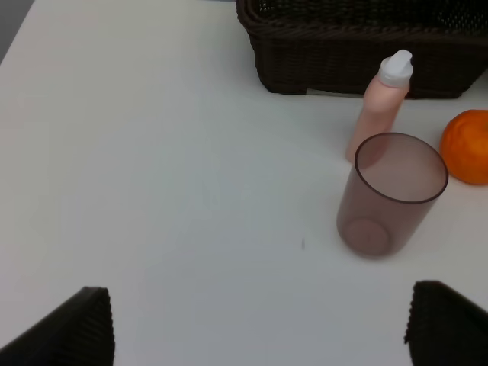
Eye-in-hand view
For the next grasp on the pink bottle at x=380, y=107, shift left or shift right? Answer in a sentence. Horizontally, the pink bottle at x=380, y=107 is offset from the gripper to the right.
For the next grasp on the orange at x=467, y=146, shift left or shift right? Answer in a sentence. Horizontally, the orange at x=467, y=146 is offset from the gripper to the right.
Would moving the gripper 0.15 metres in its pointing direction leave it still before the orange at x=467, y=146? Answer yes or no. yes
